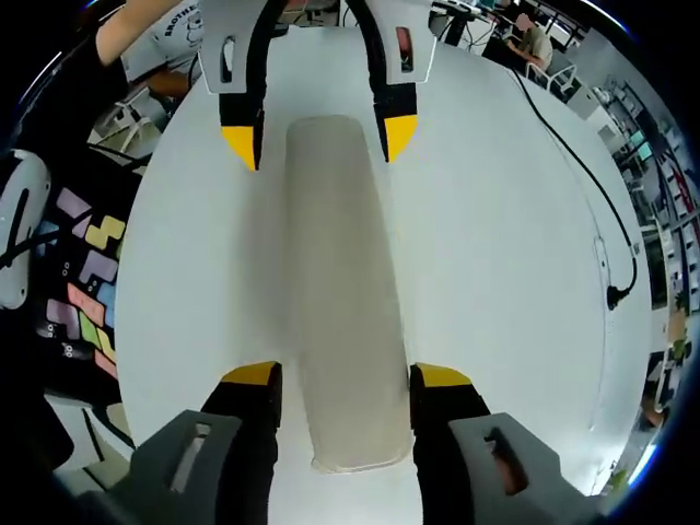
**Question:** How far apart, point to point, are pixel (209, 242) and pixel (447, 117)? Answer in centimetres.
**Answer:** I'd say 26.4 centimetres.

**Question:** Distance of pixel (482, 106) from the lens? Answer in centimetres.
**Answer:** Estimated at 21.9 centimetres.

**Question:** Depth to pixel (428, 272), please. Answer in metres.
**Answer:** About 0.153 metres.

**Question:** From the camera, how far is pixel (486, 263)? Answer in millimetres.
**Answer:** The depth is 158 millimetres.

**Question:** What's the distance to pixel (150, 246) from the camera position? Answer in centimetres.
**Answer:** Somewhere near 14.5 centimetres.

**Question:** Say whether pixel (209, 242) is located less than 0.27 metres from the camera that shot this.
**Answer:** yes

